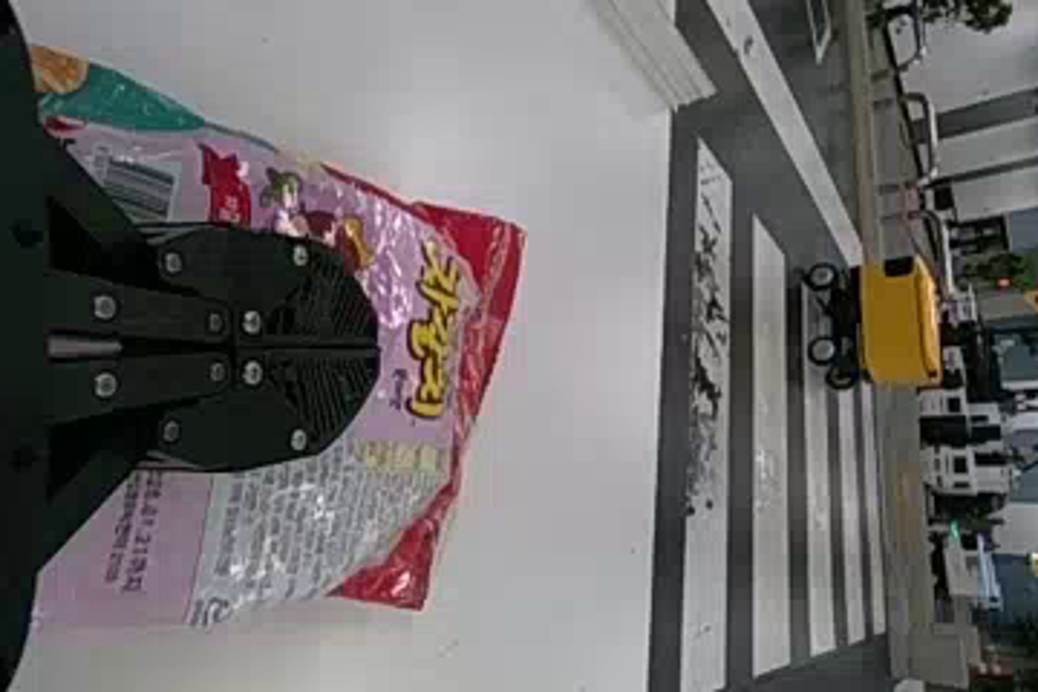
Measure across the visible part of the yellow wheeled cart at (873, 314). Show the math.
Real size ≈ 73.4 cm
Opposite edges: (871, 267), (876, 383)
Apparent size = √((876 − 871)² + (383 − 267)²) = 116 px
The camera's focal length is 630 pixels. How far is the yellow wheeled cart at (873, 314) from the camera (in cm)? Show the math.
Depth = focal length × real size ÷ apparent size = 630 × 73.4 ÷ 116 = 398.6 cm
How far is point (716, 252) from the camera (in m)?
2.810
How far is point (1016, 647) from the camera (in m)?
10.475
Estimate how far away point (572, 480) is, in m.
0.414
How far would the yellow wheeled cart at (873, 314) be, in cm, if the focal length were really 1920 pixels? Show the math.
Depth = focal length × real size ÷ apparent size = 1920 × 73.4 ÷ 116 = 1214.9 cm
